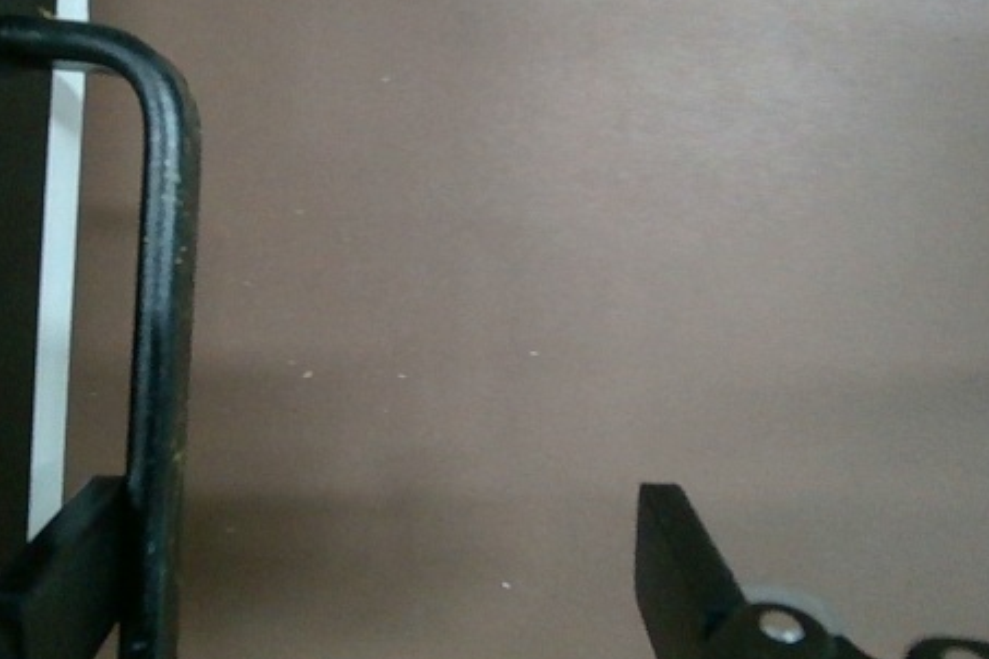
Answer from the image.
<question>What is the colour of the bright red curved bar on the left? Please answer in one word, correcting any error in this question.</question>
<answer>Black</answer>
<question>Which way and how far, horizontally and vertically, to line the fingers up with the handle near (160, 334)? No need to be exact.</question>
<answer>Left: 35 millimetres / up: 45 millimetres.</answer>
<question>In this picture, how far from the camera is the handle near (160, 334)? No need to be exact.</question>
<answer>136 millimetres.</answer>
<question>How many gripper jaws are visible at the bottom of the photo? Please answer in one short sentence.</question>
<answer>Two gripper jaws are visible.</answer>
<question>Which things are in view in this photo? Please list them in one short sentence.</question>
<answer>The photo shows a curved black bar, dark gripper jaws, a white strip and a brown surface with small pale specks.</answer>
